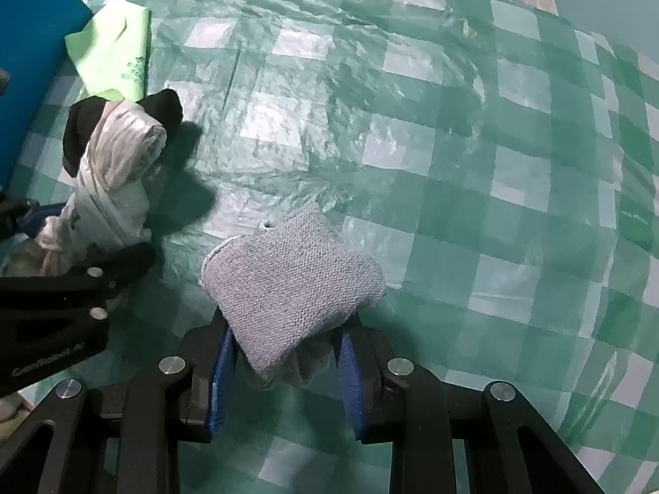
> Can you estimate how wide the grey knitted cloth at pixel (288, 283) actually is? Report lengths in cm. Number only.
4.2
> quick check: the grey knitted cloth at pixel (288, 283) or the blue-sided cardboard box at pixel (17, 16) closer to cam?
grey knitted cloth
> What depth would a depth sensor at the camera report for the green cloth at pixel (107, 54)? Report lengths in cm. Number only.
23.7
